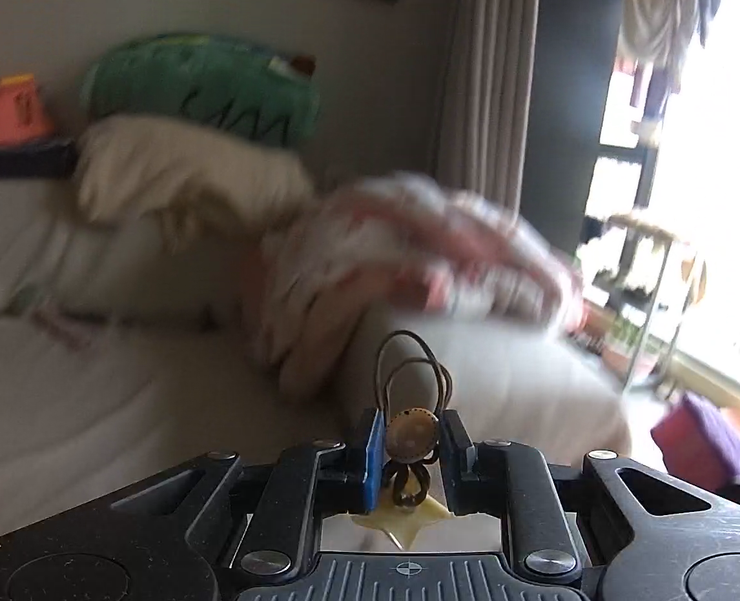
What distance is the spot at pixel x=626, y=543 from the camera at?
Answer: 6.1 cm
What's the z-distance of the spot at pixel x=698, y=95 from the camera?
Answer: 211.8 cm
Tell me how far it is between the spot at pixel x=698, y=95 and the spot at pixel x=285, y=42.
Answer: 240.5 cm
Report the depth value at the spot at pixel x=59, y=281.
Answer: 82.8 cm
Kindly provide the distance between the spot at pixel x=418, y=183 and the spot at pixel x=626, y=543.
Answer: 65.9 cm
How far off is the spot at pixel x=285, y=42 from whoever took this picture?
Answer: 103.9 cm
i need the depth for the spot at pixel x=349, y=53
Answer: 109.0 cm
